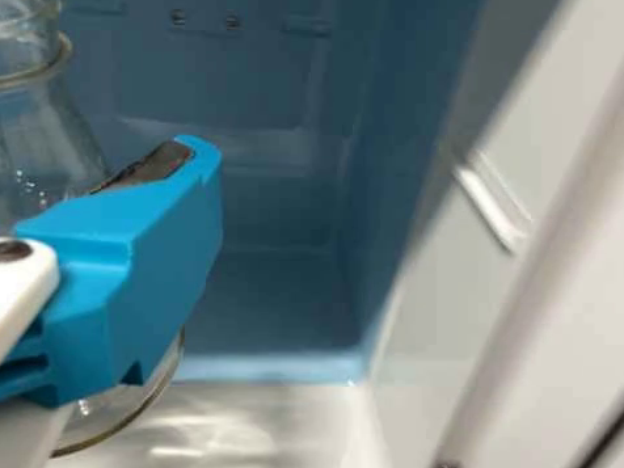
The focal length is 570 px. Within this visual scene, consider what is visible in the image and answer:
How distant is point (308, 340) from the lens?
35.5 cm

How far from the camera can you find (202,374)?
0.323 metres

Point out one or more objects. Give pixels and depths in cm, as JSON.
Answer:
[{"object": "white door", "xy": [604, 313], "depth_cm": 16.6}, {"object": "incubator", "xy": [303, 143], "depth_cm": 38.1}, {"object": "white floor", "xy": [262, 458], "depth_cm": 28.7}]

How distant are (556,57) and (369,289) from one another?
18.9 cm

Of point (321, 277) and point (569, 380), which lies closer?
point (569, 380)

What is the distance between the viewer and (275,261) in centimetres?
41.3

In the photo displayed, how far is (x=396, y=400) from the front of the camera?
280 mm

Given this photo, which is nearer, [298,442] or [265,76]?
[298,442]

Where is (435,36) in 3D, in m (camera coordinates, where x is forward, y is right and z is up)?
(0.256, 0.053, 0.085)

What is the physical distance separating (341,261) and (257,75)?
13.7 centimetres

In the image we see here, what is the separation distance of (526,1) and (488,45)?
24 mm

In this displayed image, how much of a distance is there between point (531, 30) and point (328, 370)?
0.219 meters

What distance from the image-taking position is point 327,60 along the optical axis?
1.154 ft

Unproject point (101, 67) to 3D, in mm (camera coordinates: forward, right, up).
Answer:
(336, -123, 97)

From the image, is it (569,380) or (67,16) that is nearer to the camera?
(569,380)

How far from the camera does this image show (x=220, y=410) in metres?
0.306

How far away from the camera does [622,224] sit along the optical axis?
15.9cm

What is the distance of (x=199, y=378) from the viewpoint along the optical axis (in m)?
0.321
